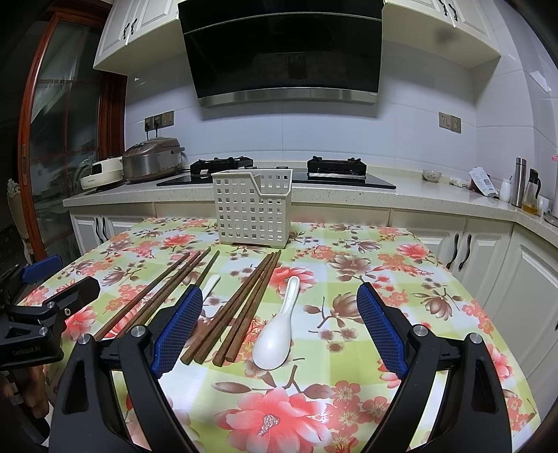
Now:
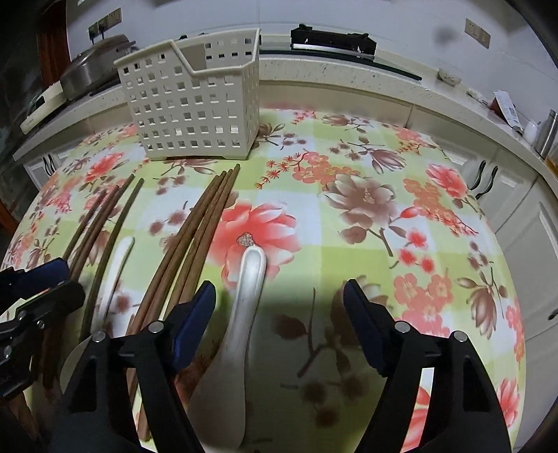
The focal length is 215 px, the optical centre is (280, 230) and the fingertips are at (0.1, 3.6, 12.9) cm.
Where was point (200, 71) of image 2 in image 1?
[264, 194]
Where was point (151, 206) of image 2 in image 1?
[228, 264]
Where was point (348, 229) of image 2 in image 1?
[341, 276]
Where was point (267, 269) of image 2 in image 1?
[300, 289]
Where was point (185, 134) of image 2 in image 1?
[249, 229]
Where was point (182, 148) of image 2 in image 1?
[246, 238]
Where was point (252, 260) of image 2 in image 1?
[293, 282]
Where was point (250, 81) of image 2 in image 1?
[288, 203]
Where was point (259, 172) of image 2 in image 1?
[292, 254]
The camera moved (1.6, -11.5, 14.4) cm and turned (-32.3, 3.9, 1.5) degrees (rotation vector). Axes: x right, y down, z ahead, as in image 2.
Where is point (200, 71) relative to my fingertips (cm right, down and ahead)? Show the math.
In image 1: (264, 194)
Lens distortion: too large to triangulate
Depth by eye: about 14.6 cm
Right of the camera: about -7.3 cm
Down from the camera: about -14.5 cm
From the fingertips = (right, down, depth) - fingertips = (-7.3, -14.5, 14.6) - (0.1, 3.6, 12.9) = (-7.4, -18.1, 1.7) cm
Between the fingers? no
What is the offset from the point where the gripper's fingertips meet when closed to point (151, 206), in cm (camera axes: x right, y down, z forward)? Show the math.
In image 1: (228, 264)
Lens distortion: too large to triangulate
Depth by eye: about 19.0 cm
Right of the camera: about -13.1 cm
Down from the camera: about -2.5 cm
From the fingertips = (right, down, depth) - fingertips = (-13.1, -2.5, 19.0) - (0.1, 3.6, 12.9) = (-13.2, -6.1, 6.1) cm
Between the fingers? no
